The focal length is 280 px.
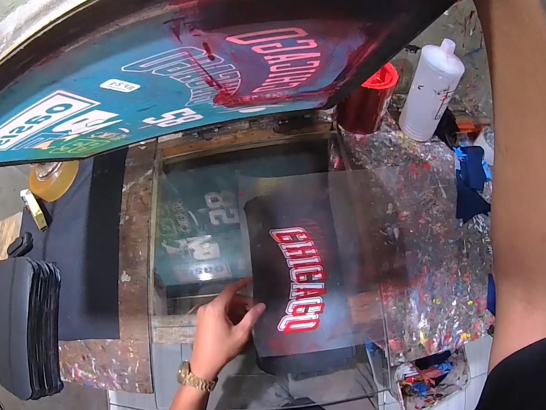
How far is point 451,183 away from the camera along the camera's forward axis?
50.3cm

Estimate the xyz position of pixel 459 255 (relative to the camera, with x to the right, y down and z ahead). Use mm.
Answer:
(353, 85, 441)

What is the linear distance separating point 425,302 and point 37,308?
72.6 cm

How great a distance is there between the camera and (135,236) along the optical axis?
1.627 ft

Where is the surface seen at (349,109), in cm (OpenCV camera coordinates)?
(15.4, -19.2, 53.0)

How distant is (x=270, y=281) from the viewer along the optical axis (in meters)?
0.434

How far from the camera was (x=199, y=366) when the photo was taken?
12.86 inches

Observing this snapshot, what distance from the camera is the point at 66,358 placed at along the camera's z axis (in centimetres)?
39.8

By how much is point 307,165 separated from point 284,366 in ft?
1.392

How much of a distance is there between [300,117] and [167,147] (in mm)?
302

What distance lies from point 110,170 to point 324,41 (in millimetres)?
555

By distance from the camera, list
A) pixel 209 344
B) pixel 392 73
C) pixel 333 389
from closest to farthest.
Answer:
pixel 209 344
pixel 333 389
pixel 392 73

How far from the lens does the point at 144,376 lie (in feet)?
1.261

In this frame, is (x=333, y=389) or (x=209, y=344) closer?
(x=209, y=344)

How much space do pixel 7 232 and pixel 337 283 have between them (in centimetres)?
86.6

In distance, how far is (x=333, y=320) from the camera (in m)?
0.412

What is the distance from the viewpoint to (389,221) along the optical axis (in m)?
0.480

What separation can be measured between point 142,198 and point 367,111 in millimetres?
479

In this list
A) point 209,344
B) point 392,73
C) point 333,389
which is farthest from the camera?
point 392,73

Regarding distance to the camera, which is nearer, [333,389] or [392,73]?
[333,389]

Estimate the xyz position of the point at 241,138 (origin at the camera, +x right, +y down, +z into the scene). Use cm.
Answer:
(-6.8, -14.6, 61.0)

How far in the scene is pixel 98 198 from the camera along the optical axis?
21.23 inches
